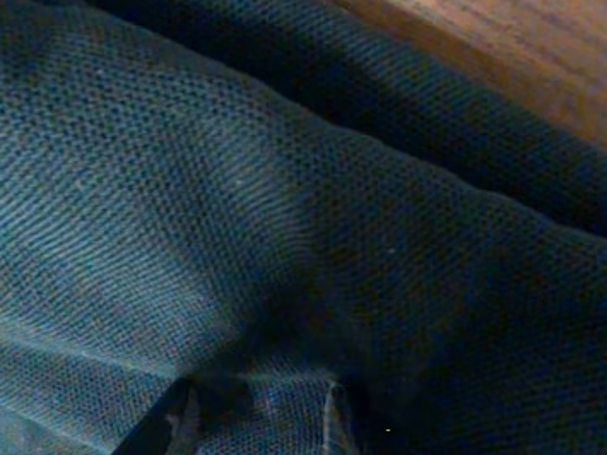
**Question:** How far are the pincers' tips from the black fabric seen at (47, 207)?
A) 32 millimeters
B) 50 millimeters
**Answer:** B)

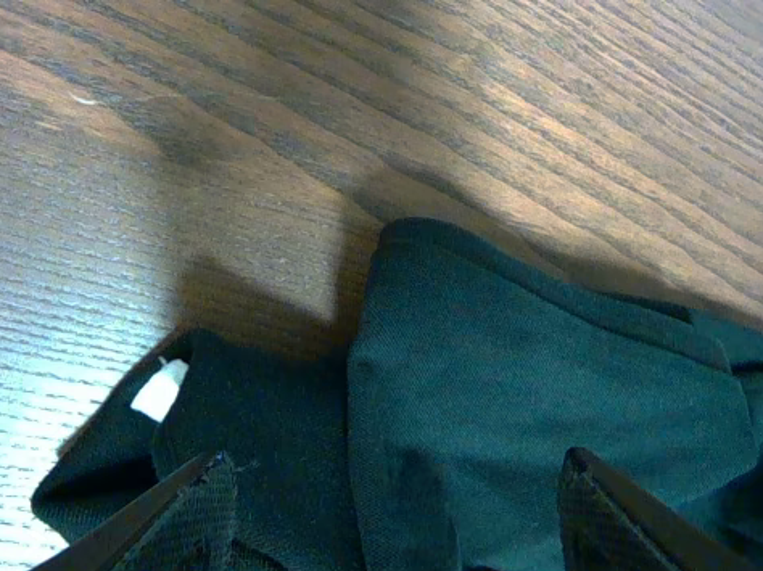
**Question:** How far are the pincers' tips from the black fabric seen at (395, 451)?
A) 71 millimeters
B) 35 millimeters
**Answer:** A)

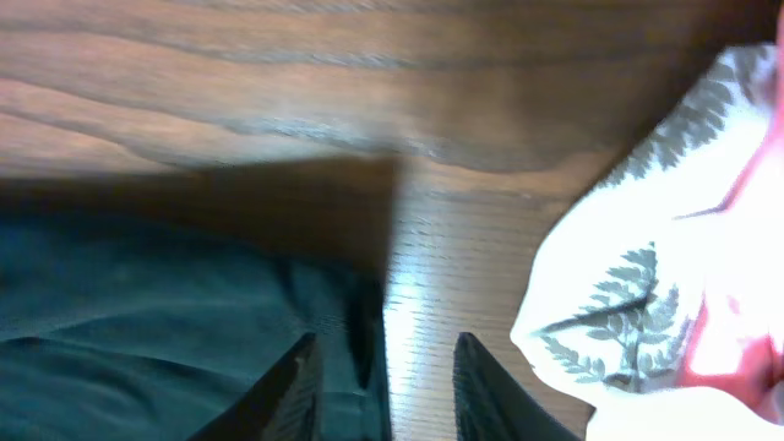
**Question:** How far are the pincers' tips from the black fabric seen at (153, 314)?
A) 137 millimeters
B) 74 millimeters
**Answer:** A)

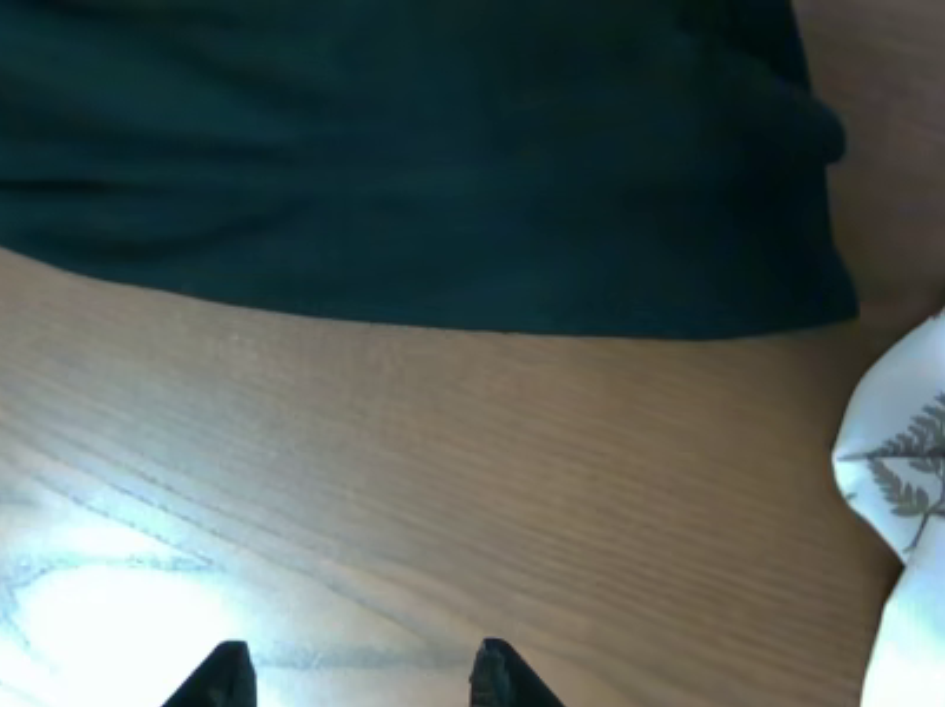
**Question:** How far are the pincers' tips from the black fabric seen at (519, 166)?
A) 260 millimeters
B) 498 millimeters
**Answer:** A)

